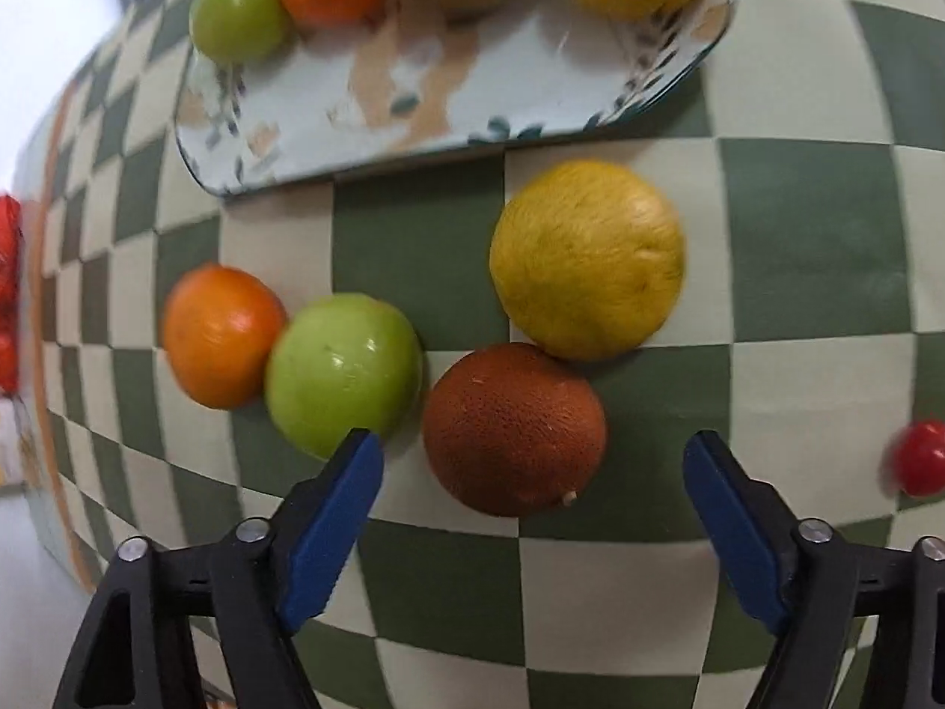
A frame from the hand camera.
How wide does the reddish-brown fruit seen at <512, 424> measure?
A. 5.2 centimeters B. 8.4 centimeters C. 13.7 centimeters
A
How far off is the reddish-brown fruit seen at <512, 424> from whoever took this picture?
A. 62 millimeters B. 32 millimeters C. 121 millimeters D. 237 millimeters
C
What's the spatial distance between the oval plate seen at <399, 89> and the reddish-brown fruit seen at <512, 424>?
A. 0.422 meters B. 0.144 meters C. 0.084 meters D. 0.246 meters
B
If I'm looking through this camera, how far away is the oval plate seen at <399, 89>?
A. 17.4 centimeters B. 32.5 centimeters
A
